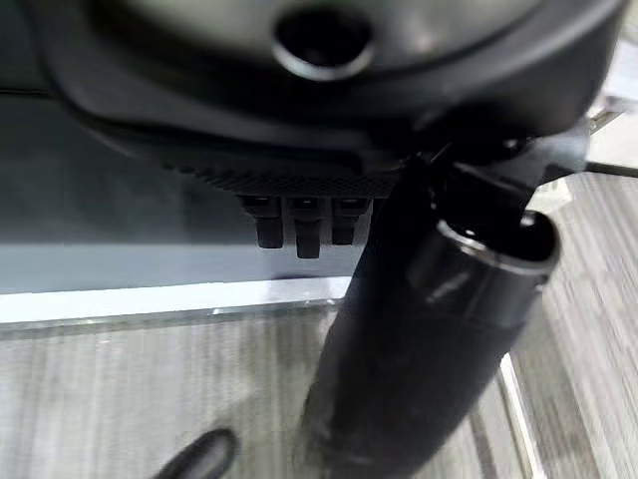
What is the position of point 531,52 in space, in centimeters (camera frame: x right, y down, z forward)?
(3.1, -3.1, 4.6)

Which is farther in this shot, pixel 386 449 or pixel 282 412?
pixel 282 412

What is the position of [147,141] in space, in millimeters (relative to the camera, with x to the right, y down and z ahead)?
(-38, -23, 62)

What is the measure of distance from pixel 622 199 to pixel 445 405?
140.7 centimetres

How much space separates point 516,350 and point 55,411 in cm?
88.0

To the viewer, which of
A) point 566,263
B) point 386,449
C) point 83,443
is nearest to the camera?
point 386,449

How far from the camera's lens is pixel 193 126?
6.1 cm

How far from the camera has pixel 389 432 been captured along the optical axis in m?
0.07

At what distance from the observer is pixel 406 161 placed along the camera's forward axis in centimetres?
6.3

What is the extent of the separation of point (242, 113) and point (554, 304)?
3.153ft

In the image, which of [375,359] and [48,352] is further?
[48,352]

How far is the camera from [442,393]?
6.1 cm

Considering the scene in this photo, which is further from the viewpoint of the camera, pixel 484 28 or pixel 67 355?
pixel 67 355

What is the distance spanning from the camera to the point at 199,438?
48.0cm

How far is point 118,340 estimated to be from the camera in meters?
0.49

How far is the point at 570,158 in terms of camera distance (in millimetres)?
61

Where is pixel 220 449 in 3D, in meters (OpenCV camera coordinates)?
(-0.177, 0.314, 0.482)

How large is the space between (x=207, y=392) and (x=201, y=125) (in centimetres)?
54.8

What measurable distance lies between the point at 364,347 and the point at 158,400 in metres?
0.55

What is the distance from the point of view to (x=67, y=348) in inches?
18.50

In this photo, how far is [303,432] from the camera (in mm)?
97

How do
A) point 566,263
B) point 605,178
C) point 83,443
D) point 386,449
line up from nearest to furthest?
1. point 386,449
2. point 83,443
3. point 566,263
4. point 605,178
